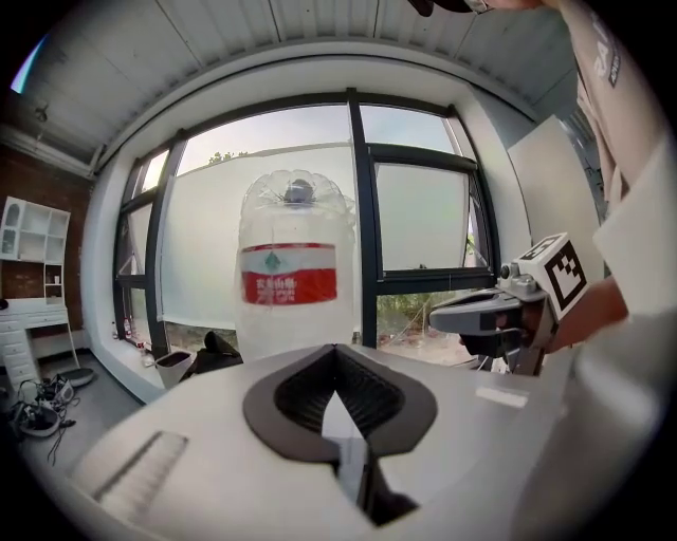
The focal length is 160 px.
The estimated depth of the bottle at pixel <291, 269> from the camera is 9 in.
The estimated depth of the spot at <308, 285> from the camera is 10 in.
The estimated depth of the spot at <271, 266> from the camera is 9 in.
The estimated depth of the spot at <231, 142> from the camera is 38 in.
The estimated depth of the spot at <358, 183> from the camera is 33 in.
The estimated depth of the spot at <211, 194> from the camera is 37 in.
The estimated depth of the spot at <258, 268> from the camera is 9 in.
